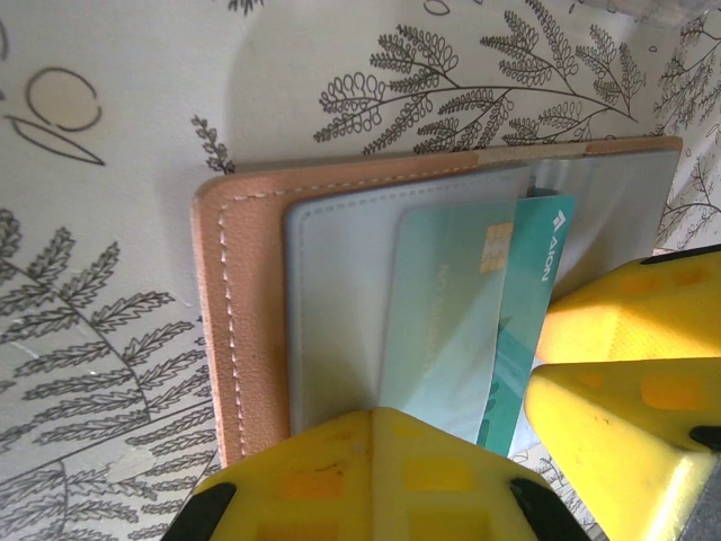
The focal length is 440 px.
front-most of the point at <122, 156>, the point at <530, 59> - The point at <122, 156>.
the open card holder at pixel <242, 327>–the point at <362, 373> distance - 0.028 m.
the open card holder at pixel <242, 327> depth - 0.071 m.
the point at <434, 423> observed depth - 0.108 m.
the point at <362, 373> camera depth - 0.087 m.
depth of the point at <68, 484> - 0.069 m.
